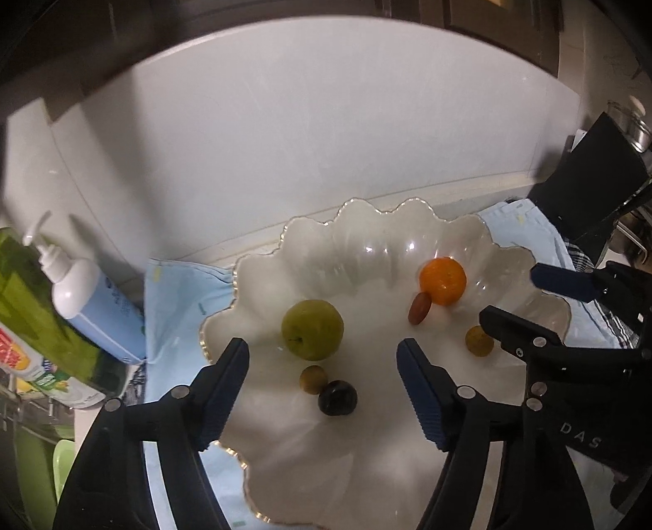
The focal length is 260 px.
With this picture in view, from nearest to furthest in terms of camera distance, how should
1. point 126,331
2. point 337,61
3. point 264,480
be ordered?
1. point 264,480
2. point 337,61
3. point 126,331

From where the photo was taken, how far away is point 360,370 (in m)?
0.19

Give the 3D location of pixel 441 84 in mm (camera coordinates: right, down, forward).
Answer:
(112, -177, 184)

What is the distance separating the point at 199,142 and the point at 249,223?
0.09 m

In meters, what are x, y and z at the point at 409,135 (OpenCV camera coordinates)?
(0.083, -0.128, 0.220)

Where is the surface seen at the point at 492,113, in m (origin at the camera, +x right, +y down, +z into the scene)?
(0.203, -0.187, 0.220)

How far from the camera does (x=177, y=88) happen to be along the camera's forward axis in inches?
4.91

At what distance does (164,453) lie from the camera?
0.140 feet

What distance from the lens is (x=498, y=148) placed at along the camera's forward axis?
263 mm

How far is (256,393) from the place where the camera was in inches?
6.42

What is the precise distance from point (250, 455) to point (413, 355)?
4.44 inches

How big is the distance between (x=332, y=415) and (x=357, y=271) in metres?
0.14

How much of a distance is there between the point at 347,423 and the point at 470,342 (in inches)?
4.67

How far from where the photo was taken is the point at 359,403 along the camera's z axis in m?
0.17

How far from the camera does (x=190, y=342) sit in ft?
0.73

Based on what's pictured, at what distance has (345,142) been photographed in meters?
0.21

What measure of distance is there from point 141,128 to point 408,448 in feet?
1.01

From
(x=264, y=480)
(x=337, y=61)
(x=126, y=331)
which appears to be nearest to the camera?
(x=264, y=480)

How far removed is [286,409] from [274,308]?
0.08 metres

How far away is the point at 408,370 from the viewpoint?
96 millimetres

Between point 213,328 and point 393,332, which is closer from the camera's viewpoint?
point 213,328

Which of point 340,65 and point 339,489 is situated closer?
point 339,489
